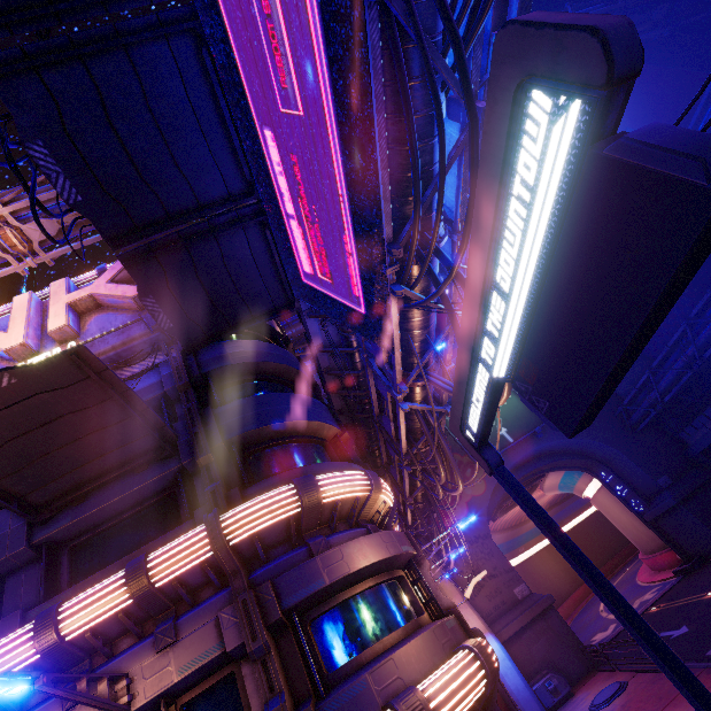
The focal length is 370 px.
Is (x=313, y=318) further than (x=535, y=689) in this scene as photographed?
No

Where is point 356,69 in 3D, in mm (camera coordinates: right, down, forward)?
(15, -4308, 5515)

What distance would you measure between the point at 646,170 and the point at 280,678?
9.27 m

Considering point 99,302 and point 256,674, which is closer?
point 256,674

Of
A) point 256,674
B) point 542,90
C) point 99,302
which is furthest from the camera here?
point 99,302

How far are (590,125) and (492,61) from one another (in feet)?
2.84

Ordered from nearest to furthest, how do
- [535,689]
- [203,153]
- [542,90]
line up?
[542,90], [203,153], [535,689]

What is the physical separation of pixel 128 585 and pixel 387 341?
803 centimetres

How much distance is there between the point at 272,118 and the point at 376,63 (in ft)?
9.78

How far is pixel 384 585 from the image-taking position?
9520 millimetres

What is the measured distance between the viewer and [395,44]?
17.3 feet

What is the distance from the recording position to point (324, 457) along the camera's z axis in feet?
40.6

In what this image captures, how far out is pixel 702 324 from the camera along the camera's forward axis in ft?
77.9

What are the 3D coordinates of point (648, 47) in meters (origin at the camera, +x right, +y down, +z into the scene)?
(25.76, -27.09, 32.43)

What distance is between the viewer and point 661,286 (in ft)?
7.25

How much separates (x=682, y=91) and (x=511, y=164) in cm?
4044

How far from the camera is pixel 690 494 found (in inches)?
1076

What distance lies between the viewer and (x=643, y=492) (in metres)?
30.1

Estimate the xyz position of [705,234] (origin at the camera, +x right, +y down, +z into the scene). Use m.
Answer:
(1.83, -0.63, 1.93)

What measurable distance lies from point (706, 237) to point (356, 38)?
5.39 meters

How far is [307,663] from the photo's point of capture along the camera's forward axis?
764 centimetres

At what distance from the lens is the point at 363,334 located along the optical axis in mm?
10789
